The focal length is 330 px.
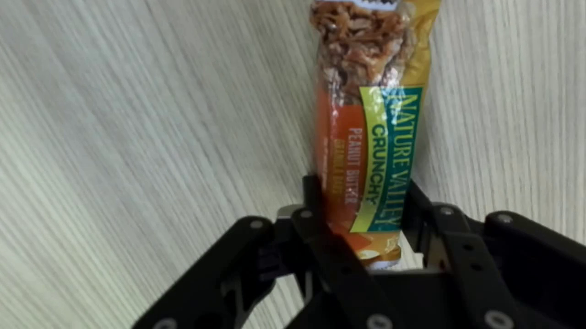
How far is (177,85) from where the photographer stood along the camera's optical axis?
0.153 meters

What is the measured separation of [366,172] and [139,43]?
0.369ft

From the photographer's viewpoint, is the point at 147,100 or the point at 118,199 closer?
the point at 147,100

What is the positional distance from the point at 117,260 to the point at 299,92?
0.145 metres

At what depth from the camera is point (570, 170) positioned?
168 mm

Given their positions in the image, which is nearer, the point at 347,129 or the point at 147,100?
the point at 347,129

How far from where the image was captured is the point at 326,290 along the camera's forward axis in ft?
0.275

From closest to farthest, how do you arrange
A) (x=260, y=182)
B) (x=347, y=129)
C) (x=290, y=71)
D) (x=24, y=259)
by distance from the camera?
(x=347, y=129)
(x=290, y=71)
(x=260, y=182)
(x=24, y=259)

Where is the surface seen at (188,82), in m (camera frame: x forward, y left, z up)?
(0.152, 0.049, 0.036)

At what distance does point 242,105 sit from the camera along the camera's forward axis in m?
0.156

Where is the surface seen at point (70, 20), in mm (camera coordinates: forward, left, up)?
(142, 96, 60)

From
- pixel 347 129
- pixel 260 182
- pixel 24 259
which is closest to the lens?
pixel 347 129

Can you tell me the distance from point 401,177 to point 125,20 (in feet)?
0.437

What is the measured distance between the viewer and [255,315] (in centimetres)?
21.3

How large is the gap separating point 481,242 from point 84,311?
232 millimetres

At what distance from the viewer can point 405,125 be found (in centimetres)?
12.7

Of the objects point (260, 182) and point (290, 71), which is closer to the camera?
point (290, 71)

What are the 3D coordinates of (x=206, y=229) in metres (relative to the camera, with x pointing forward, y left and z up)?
(0.185, 0.050, -0.038)

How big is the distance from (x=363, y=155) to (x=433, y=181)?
6.0 centimetres

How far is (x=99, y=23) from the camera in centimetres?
14.2

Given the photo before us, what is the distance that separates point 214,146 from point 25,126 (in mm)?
91

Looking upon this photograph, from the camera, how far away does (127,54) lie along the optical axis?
0.484ft

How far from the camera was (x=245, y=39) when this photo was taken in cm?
14.4
